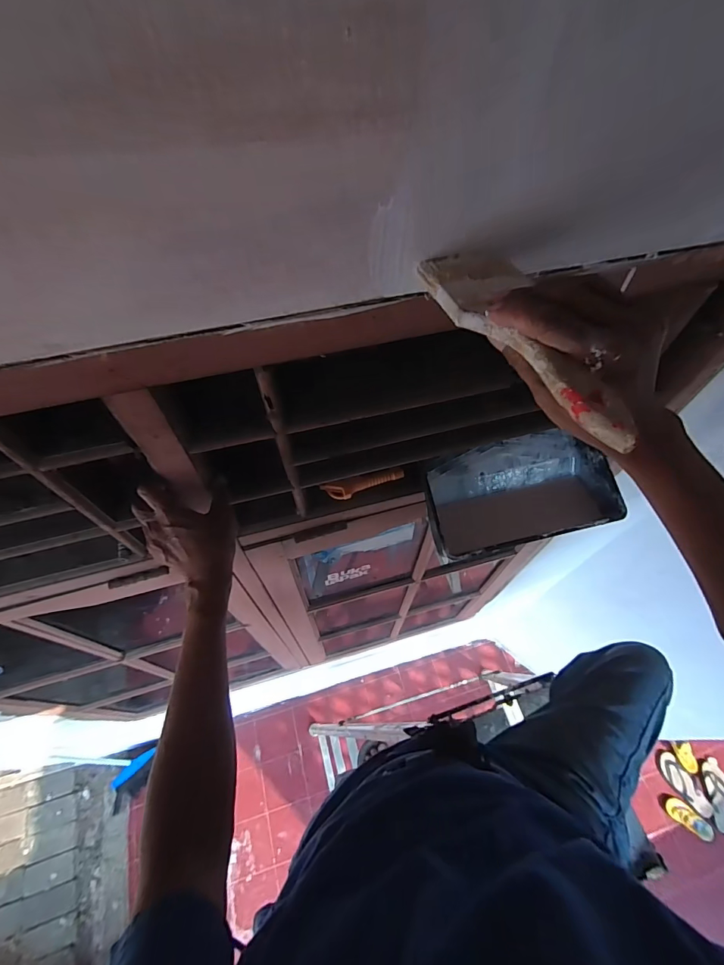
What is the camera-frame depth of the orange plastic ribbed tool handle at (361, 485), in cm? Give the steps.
Opposite edges: (323, 491), (404, 472)
Real span across the view ~ 12.3 cm
Apparent span = sqrt((404 - 323)**2 + (491 - 472)**2) = 83 px
Focal length ~ 420 px
Depth = focal length * real span / apparent span = 420 * 12.3 / 83 = 62.2 cm
